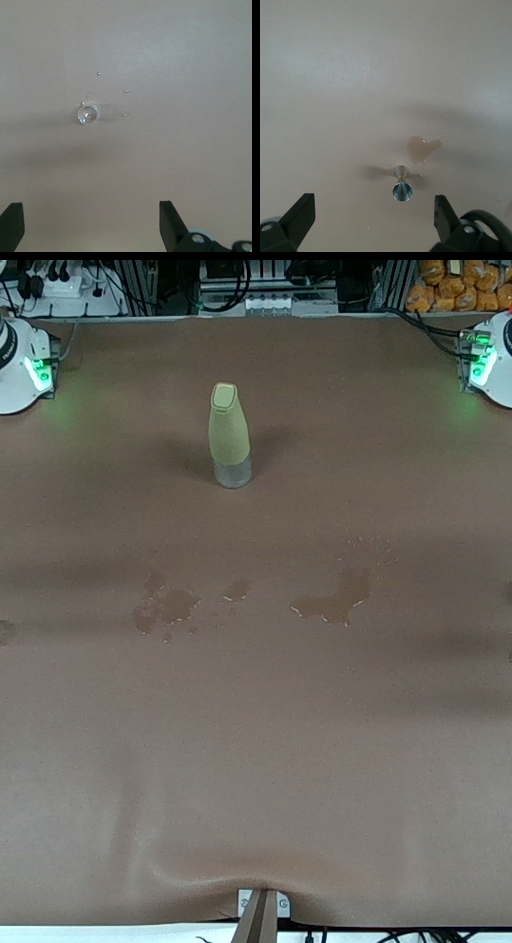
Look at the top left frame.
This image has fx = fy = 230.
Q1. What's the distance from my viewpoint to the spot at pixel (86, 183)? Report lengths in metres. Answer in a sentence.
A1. The distance between the lens and the spot at pixel (86, 183) is 0.659 metres.

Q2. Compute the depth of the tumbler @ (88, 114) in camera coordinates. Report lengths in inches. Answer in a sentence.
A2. The tumbler @ (88, 114) appears at a camera distance of 24.5 inches.

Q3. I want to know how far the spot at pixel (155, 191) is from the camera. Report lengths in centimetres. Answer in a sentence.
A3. The spot at pixel (155, 191) is at a depth of 67.8 centimetres.

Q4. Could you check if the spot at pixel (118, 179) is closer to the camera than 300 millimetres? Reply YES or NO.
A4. NO.

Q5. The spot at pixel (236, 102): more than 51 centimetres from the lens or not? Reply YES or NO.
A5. YES.

